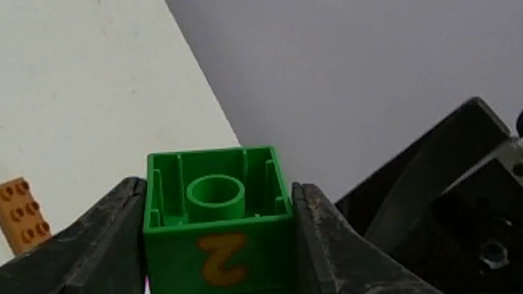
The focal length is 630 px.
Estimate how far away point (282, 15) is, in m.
0.85
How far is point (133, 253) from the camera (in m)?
0.12
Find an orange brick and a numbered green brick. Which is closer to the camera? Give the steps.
Orange brick: pixel (16, 208), depth ≈ 42.7 cm
Numbered green brick: pixel (218, 232), depth ≈ 12.9 cm
Depths: 12.9 < 42.7
Closer to the camera: numbered green brick
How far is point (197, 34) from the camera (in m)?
0.89
